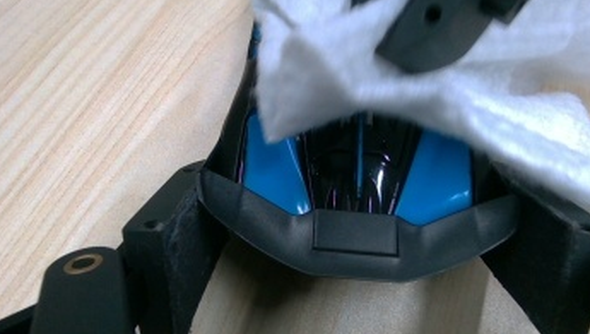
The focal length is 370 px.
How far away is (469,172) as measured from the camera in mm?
74

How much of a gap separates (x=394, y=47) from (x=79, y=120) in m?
0.111

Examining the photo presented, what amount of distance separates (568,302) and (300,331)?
6.2 centimetres

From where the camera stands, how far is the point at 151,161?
12.1cm

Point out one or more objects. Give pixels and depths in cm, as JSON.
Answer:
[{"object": "white wipe", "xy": [501, 81], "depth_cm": 8.1}]

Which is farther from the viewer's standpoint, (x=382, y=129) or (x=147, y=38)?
(x=147, y=38)

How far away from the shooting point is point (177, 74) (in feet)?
0.443

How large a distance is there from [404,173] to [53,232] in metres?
0.103

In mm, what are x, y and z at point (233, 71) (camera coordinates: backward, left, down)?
(-135, 22, -35)

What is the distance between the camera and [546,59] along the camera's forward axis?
87 mm

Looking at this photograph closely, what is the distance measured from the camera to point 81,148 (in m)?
0.125

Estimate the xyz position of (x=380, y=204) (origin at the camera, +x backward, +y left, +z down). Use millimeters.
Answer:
(-74, -17, 7)

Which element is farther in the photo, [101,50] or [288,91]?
[101,50]

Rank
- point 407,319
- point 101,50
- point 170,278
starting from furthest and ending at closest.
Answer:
point 101,50 > point 407,319 > point 170,278

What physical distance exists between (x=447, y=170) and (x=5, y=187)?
0.130 metres

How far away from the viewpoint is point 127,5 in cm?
15.0

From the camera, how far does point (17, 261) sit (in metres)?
0.111

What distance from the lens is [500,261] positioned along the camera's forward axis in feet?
0.262
